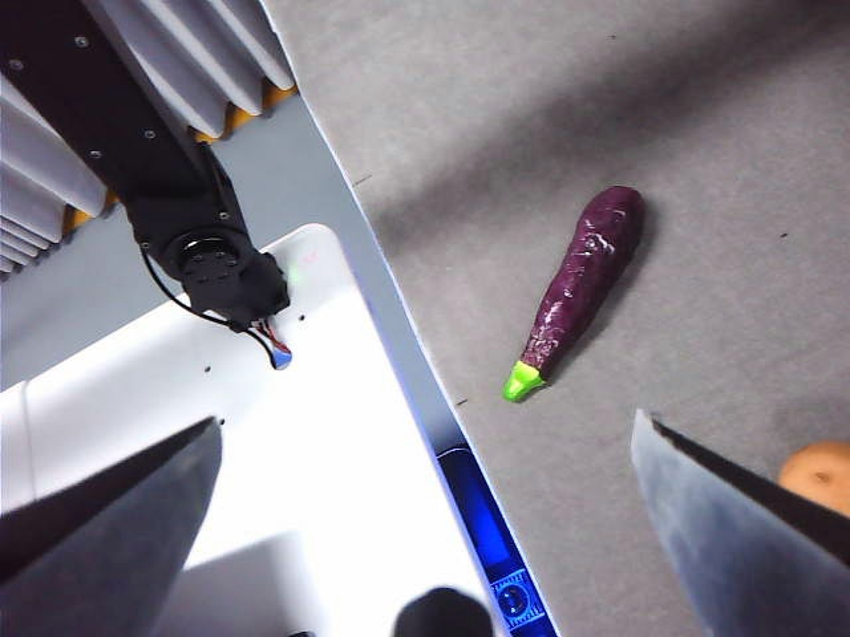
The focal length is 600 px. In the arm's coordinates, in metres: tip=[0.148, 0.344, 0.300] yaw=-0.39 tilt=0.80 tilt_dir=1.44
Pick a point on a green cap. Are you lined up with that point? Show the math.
Green cap: pixel (523, 378)
Going straight down, the gripper lands at: (542, 522)
Error right in the image: about -0.006 m
Error up in the image: about 0.091 m
Image right, in the arm's axes = (cos(yaw), sin(yaw)) = (cos(-0.39), sin(-0.39)) = (0.925, -0.380)
Image up, in the arm's axes = (-sin(yaw), cos(yaw)) = (0.380, 0.925)
Move = error right * image right + error up * image up = -0.006 * (0.925, -0.380) + 0.091 * (0.380, 0.925) = (0.029, 0.086) m
New position = tip + move = (0.148, 0.344) + (0.029, 0.086) = (0.177, 0.430) m
Distance to move = sqrt(0.029^2 + 0.086^2) = 0.091 m
Lined up (within 0.02 m)? 0.091 >= 0.02, so no
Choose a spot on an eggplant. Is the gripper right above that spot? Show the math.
Eggplant: pixel (608, 226)
Going straight down, the gripper lands at: (542, 522)
Error right in the image: about 0.058 m
Error up in the image: about 0.187 m
Image right, in the arm's axes = (cos(yaw), sin(yaw)) = (cos(-0.39), sin(-0.39)) = (0.925, -0.380)
Image up, in the arm's axes = (-sin(yaw), cos(yaw)) = (0.380, 0.925)
Move = error right * image right + error up * image up = 0.058 * (0.925, -0.380) + 0.187 * (0.380, 0.925) = (0.125, 0.151) m
New position = tip + move = (0.148, 0.344) + (0.125, 0.151) = (0.273, 0.495) m
Distance to move = sqrt(0.125^2 + 0.151^2) = 0.196 m
Lined up (within 0.02 m)? 0.196 >= 0.02, so no
